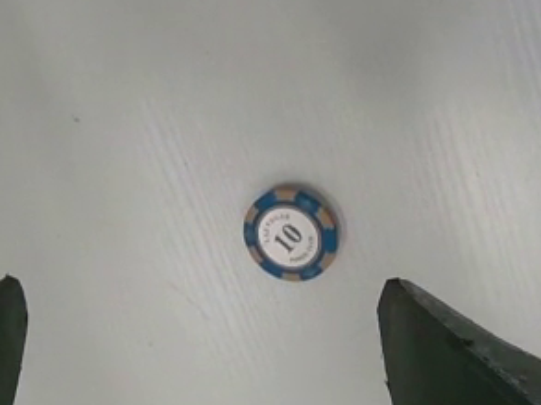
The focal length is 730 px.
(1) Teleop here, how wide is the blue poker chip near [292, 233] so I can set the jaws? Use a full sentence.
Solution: A gripper closing on the blue poker chip near [292, 233] needs an opening of about 0.039 m.
